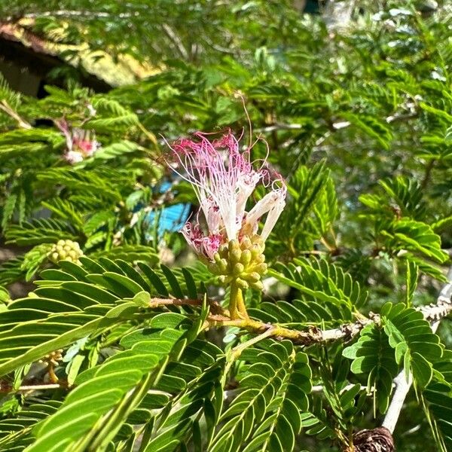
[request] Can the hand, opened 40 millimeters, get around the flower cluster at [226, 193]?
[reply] Yes
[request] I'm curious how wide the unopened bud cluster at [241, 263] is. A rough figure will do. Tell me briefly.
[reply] About 13 millimeters, judging by the image.
